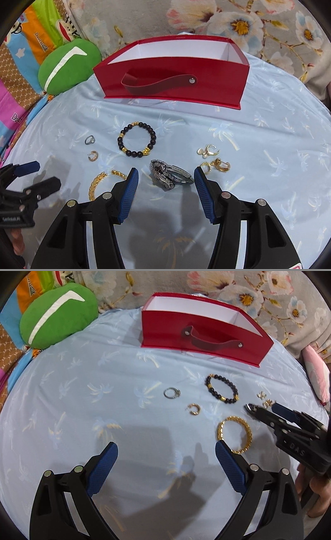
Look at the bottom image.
nearer to lens (the red box at pixel (202, 334) / the surface at (163, 349)) ... the red box at pixel (202, 334)
measured depth of the surface at (180, 465) ... 5.3 inches
the surface at (109, 406) range from camera ... 6.7 inches
the surface at (236, 458) observed depth ... 3.1 inches
closer to camera (the surface at (130, 501) vs the surface at (93, 321)) ... the surface at (130, 501)
the surface at (219, 486) depth from viewpoint ... 4.7 inches
Distance (the red box at pixel (202, 334), the surface at (219, 486)) ... 10.7 inches
